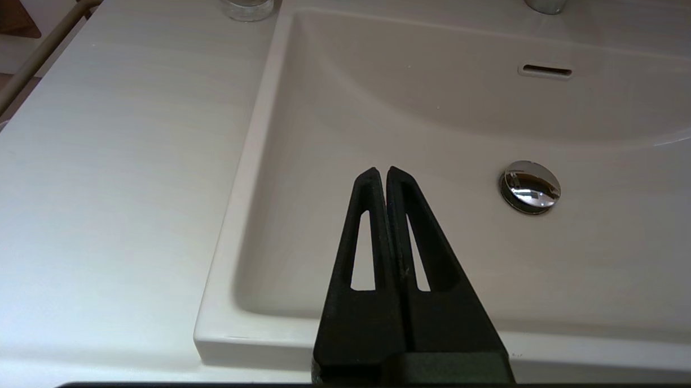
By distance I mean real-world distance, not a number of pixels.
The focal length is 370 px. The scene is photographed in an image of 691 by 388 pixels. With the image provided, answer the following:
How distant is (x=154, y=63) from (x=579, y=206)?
51.4 cm

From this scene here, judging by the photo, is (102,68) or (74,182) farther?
(102,68)

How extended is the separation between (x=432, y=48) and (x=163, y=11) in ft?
1.08

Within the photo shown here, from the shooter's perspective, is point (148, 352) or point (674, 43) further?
point (674, 43)

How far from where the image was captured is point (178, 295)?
0.29 m

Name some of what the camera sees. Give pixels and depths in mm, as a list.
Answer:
- sink basin (440,130): 465 mm

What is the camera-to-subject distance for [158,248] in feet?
1.00

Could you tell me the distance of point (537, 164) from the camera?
17.47 inches

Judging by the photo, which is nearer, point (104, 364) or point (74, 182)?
point (104, 364)

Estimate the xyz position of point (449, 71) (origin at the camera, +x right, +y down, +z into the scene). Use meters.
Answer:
(0.120, -0.143, 0.422)

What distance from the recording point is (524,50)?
0.40 metres

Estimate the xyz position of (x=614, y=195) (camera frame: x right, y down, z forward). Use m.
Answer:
(0.319, 0.001, 0.425)

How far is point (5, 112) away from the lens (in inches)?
15.50

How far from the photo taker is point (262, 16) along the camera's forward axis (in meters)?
0.46

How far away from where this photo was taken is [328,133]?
39.5 cm

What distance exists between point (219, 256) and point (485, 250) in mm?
277

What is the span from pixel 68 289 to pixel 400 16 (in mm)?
395

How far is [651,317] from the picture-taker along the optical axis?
35.2 centimetres
